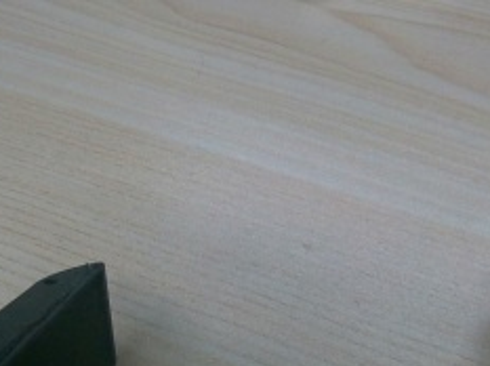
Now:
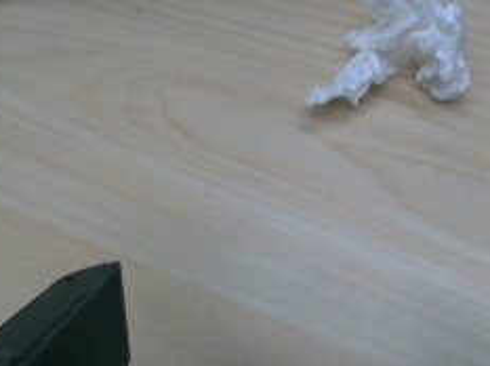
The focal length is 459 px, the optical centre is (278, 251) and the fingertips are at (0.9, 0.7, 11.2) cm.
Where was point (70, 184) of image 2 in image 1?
[53, 59]
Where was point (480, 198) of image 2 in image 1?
out of view
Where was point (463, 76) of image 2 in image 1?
out of view
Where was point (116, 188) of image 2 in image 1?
[103, 61]
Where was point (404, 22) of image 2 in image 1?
out of view
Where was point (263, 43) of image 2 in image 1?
out of view
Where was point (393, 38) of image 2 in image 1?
out of view
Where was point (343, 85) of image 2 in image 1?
out of view
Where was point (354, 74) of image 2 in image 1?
out of view
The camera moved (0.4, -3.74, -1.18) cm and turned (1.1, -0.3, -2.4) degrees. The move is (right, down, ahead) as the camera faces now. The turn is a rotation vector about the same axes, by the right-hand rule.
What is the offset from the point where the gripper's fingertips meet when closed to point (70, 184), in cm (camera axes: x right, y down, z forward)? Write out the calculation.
Same point in image 1: (53, 59)
Lens distortion: small
Corrected for the turn = (53, 59) rotated by (-1.1, 0.3, 2.4) degrees = (66, 61)
Disparity in y = 61 - 184 = -123 px
Pixels from centre = 61 - 251 = -190 px
Depth = (focal length * move down - pixels from centre * move ahead) / disparity = (459 * (-3.74) - (-190) * (-1.18)) / (-123) = (-1716.66 - 224.2) / (-123) = -1940.86 / (-123) = 15.8 cm
Right of the camera = (x - centre x) * depth / focal length = (70 - 278) * 15.8 / 459 = -7.2 cm
Down from the camera = (y - centre y) * depth / focal length = (184 - 251) * 15.8 / 459 = -2.3 cm
From the fingertips = (right, down, depth) - fingertips = (-7.2, -2.3, 15.8) - (0.9, 0.7, 11.2) = (-8.1, -3.0, 4.6) cm
Between the fingers? no
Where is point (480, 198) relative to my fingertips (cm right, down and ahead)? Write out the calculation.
Same point in image 1: out of view, so can't triangulate
Depth: about 15.5 cm
Right of the camera = (x - centre x) * depth / focal length = (480 - 278) * 15.5 / 459 = 6.8 cm
Down from the camera = (y - centre y) * depth / focal length = (198 - 251) * 15.5 / 459 = -1.8 cm
From the fingertips = (right, down, depth) - fingertips = (6.8, -1.8, 15.5) - (0.9, 0.7, 11.2) = (5.9, -2.5, 4.3) cm
Between the fingers? no
